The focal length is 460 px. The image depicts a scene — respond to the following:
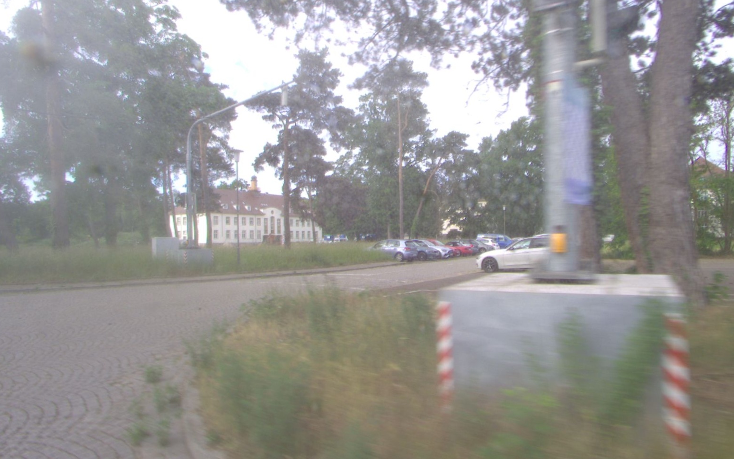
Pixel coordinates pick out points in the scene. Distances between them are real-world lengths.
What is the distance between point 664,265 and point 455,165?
73.3m

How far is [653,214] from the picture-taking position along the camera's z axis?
6211mm

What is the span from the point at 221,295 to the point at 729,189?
23500 millimetres

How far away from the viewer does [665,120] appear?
6.44 meters

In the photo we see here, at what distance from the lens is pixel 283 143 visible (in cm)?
3703

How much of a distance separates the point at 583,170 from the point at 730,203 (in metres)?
26.0

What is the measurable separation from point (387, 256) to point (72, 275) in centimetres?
1714

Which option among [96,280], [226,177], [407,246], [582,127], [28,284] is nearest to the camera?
[582,127]

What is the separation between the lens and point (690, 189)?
630cm

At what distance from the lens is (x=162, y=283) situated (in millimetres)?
17570

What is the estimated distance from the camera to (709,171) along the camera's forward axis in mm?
25973

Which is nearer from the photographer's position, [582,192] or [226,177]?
[582,192]

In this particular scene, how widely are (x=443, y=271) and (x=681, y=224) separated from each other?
15.5 metres

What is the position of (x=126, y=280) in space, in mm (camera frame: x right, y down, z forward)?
(-9356, 1908, 18433)

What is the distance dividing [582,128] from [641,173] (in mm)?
3946

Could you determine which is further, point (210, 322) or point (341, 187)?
point (341, 187)

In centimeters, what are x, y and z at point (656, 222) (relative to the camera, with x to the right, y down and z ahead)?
(395, -8, 619)

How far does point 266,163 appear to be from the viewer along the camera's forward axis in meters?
38.3

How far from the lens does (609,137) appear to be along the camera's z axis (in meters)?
5.77

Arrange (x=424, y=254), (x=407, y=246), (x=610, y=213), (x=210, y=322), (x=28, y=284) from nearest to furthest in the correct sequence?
(x=610, y=213) < (x=210, y=322) < (x=28, y=284) < (x=407, y=246) < (x=424, y=254)

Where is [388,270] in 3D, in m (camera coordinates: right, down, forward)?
(1.07, 1.90, 22.52)

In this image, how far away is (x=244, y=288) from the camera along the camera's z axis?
14.5 metres

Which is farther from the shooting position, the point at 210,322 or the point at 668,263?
the point at 210,322
